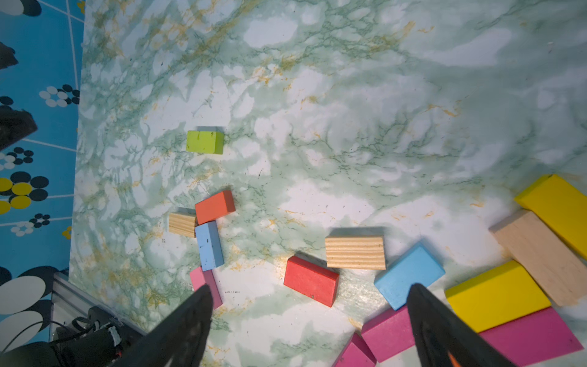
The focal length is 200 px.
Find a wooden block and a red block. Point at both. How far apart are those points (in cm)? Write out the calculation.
Wooden block: at (351, 253), depth ~ 20.5 cm
Red block: at (310, 279), depth ~ 22.0 cm
Difference in the image plane ~ 5.1 cm
Depth difference = 22.0 - 20.5 = 1.5 cm
Straight-line distance = sqrt(difference in the image plane**2 + depth difference**2) = sqrt(5.1**2 + 1.5**2) = 5.3 cm
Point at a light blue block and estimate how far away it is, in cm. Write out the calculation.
Pixel: (416, 268)
Edge pixels: (384, 296), (433, 257)
Span in pixels = sqrt((433 - 384)**2 + (296 - 257)**2) = 63 px
True span ~ 5.6 cm
Distance = focal length * true span / span in pixels = 200 * 5.6 / 63 = 17.8 cm
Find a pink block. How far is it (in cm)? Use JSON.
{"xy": [537, 338], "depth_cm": 15.1}
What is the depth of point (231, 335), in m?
0.277
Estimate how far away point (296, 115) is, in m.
0.250
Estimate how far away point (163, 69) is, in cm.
35.4
